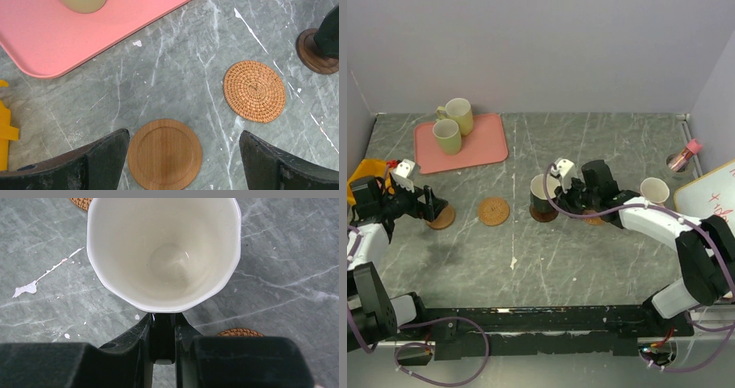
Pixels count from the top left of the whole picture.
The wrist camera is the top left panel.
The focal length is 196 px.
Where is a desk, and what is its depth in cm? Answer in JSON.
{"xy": [181, 67], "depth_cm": 28.4}
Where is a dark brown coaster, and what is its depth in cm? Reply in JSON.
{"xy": [318, 56], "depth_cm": 33.0}
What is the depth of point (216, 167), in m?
0.251
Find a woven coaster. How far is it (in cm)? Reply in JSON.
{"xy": [254, 91], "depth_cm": 28.9}
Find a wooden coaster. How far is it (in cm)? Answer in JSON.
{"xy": [164, 155], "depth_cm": 23.9}
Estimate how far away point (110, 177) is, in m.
0.117
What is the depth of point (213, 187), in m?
0.244
